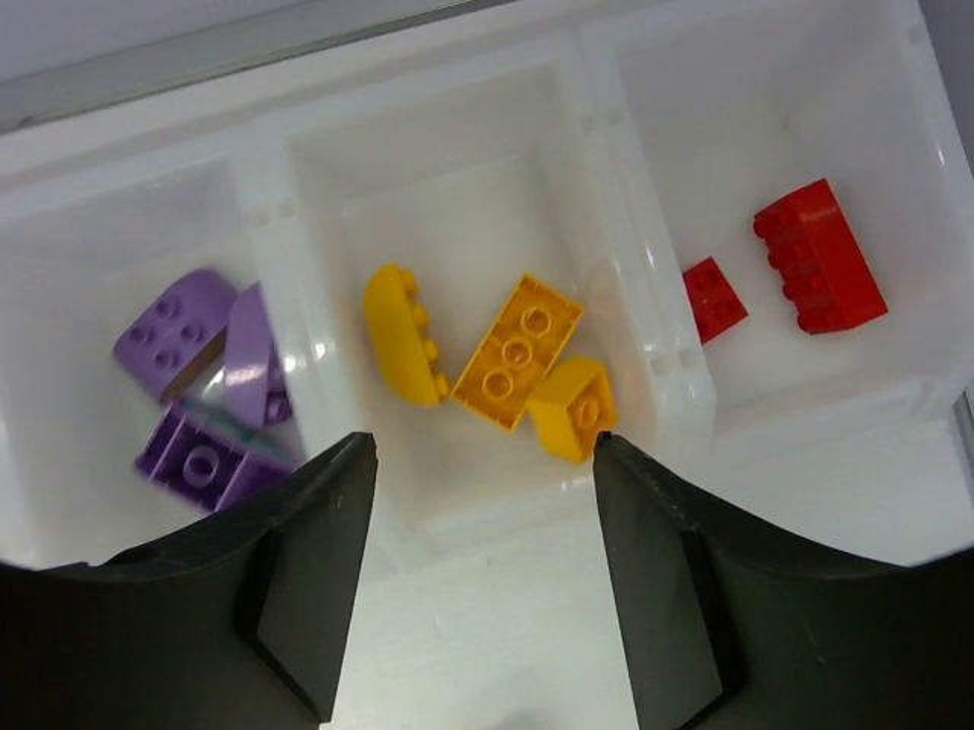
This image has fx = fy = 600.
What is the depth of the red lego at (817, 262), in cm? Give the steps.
Actual size ≈ 6.1 cm
Opposite edges: (786, 197), (848, 327)
Size in the image = √((848 − 786)² + (327 − 197)²) = 144 px
Distance from the camera = focal length × actual size ÷ size in the image = 600 × 6.1 ÷ 144 = 25.4 cm
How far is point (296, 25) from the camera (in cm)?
29.3
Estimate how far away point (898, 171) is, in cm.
22.9
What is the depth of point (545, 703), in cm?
27.6
